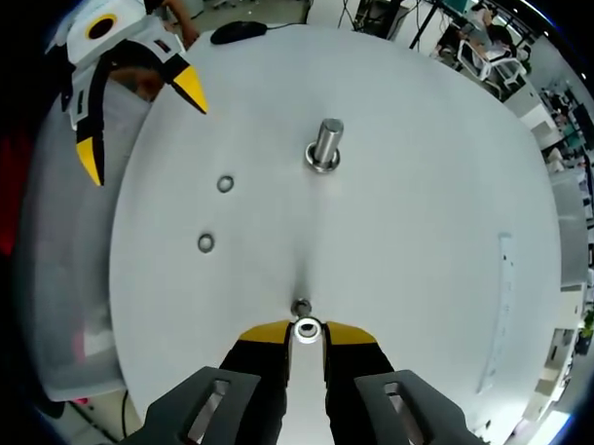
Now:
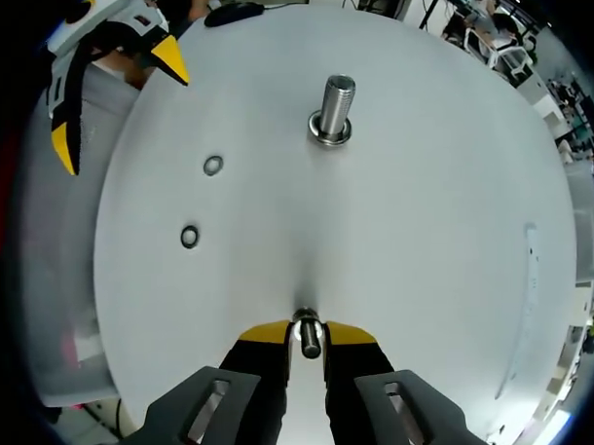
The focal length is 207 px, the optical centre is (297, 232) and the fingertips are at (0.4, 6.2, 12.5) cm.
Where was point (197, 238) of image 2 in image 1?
[212, 245]
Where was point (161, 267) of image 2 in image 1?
[177, 268]
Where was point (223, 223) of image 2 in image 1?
[234, 233]
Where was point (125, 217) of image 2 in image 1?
[141, 223]
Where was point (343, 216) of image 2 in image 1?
[333, 230]
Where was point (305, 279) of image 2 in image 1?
[302, 283]
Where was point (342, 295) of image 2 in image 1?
[333, 297]
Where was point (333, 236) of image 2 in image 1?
[325, 247]
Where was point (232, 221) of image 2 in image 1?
[242, 232]
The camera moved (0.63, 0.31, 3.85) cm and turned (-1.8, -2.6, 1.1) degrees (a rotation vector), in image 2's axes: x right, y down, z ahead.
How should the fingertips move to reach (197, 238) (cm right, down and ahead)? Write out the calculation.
In image 1: (212, 245)
Lens distortion: too large to triangulate
Depth ≈ 15.2 cm
Right of the camera ≈ -8.0 cm
Down from the camera ≈ 0.5 cm
Offset = (right, down, depth) - fingertips = (-8.0, 0.5, 15.2) - (0.4, 6.2, 12.5) = (-8.4, -5.7, 2.7) cm
If I closed now, would that point be between the fingertips? no
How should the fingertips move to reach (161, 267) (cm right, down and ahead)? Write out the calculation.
In image 1: (177, 268)
Lens distortion: too large to triangulate
Depth ≈ 14.9 cm
Right of the camera ≈ -11.8 cm
Down from the camera ≈ 3.0 cm
Offset = (right, down, depth) - fingertips = (-11.8, 3.0, 14.9) - (0.4, 6.2, 12.5) = (-12.2, -3.2, 2.4) cm
If I closed now, would that point be between the fingertips? no
